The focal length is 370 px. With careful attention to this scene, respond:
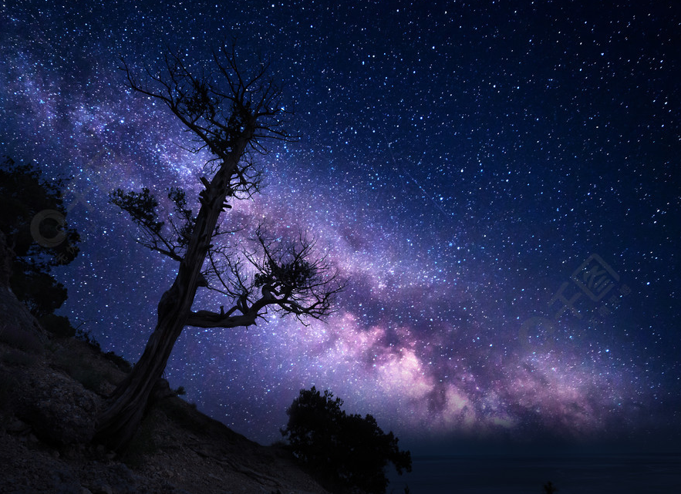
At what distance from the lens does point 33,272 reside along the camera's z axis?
19718 mm

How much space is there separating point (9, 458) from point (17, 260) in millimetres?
19222

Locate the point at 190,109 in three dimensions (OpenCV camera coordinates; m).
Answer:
(-4.33, -3.97, 10.61)

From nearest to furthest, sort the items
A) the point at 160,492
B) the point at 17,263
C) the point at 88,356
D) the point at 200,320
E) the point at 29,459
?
1. the point at 29,459
2. the point at 160,492
3. the point at 200,320
4. the point at 88,356
5. the point at 17,263

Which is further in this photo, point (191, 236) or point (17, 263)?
point (17, 263)

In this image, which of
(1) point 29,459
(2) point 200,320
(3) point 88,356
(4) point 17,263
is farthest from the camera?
(4) point 17,263

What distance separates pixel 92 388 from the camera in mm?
8824

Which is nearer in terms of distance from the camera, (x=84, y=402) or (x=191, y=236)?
(x=84, y=402)

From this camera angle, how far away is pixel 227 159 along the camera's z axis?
34.6 ft

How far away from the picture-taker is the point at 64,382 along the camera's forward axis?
687 cm

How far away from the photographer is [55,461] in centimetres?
556

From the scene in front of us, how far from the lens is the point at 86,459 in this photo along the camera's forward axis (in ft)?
20.7

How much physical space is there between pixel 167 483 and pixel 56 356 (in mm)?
5544

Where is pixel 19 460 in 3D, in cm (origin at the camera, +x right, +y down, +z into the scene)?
(-461, 307, 502)

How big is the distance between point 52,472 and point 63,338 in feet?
48.3

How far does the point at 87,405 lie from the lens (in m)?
6.72

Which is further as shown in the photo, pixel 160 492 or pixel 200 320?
pixel 200 320

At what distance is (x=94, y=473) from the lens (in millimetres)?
5942

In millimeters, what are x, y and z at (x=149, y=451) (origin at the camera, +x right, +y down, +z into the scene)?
(-4437, 4755, 8212)

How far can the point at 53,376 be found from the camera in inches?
280

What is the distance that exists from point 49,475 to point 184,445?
6.26 metres

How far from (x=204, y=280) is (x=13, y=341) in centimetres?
483

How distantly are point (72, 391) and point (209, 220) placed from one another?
4.75 metres
